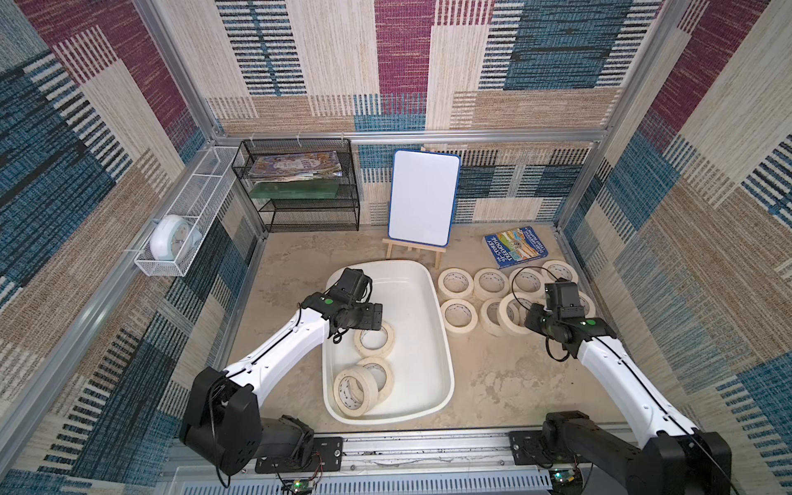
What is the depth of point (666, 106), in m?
0.78
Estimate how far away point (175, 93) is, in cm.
81.8
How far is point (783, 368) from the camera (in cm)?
54.8
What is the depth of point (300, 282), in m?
1.08
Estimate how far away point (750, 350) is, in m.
0.60
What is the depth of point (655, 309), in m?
0.82
